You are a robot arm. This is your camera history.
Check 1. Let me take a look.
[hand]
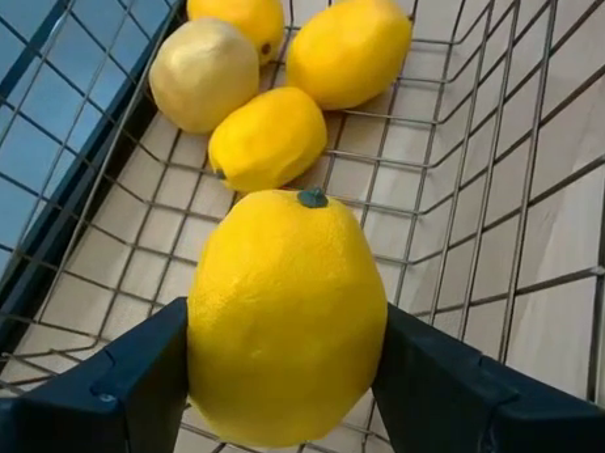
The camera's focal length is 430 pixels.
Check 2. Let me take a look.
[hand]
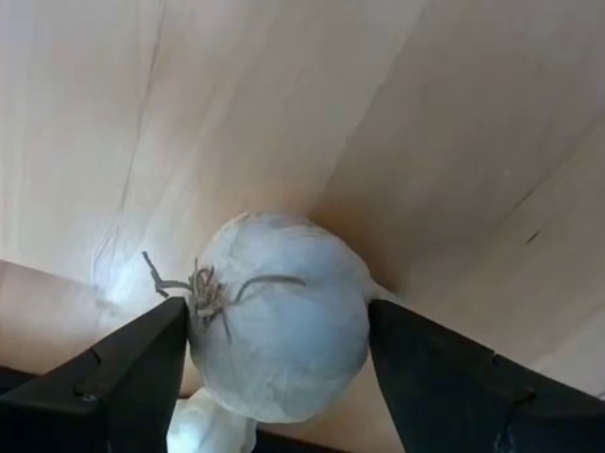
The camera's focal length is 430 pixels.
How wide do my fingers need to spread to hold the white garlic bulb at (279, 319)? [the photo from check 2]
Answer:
42 millimetres
